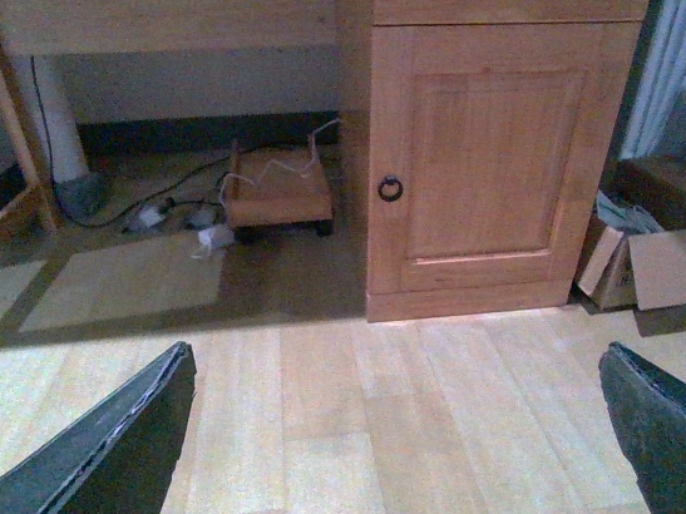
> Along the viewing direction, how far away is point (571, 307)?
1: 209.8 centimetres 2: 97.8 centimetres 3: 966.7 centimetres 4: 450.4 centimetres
2
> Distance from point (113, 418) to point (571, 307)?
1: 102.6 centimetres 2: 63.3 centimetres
1
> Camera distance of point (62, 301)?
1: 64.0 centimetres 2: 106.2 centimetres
2
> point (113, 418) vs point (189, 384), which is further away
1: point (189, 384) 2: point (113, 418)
1
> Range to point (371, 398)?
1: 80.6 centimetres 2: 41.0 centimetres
1
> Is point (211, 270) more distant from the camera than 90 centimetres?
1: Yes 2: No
1
